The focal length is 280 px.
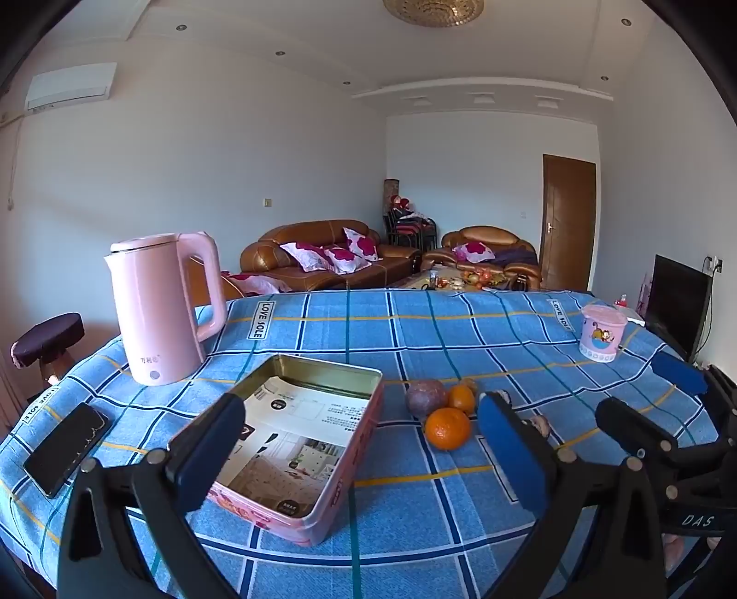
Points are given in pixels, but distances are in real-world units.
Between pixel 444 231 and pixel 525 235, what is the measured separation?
130.0 centimetres

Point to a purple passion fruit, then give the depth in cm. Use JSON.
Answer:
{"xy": [425, 398], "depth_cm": 27.9}

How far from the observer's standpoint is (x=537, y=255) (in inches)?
140.13

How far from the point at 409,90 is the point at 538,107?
1.90m

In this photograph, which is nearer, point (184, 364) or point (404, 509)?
point (404, 509)

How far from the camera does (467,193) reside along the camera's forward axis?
3.82 m

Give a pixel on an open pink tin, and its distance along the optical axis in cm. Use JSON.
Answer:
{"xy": [304, 443], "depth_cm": 26.5}

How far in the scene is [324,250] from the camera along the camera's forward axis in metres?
2.65

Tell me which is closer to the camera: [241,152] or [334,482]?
[334,482]

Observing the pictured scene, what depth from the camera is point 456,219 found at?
13.171 ft

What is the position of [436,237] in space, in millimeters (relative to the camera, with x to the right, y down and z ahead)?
(1191, -1223, 4212)

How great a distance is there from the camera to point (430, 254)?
345.6 cm

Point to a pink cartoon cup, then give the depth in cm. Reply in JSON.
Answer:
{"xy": [601, 331], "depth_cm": 36.4}

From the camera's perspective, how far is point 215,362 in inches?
16.00

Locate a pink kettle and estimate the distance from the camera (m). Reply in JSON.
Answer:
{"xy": [161, 309], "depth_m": 0.327}

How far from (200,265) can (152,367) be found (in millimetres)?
969

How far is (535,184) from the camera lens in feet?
10.69

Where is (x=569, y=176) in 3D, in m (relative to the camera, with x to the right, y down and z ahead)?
(3.080, -2.050, 2.923)

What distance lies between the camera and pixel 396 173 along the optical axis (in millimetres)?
4302

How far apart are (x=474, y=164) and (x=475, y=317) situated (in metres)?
4.17

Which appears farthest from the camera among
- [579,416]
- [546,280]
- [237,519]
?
[546,280]

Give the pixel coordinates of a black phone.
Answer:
[67,448]
